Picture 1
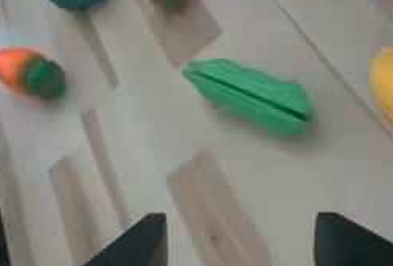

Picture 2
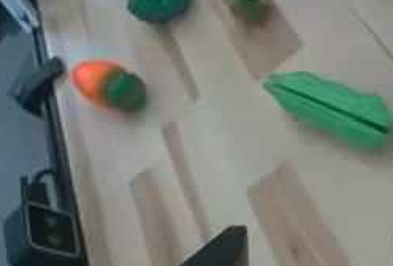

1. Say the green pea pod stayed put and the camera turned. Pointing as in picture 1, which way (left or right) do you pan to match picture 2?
Left.
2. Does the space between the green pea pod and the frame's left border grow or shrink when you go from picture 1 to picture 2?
Grow.
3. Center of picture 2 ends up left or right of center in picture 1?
Left.
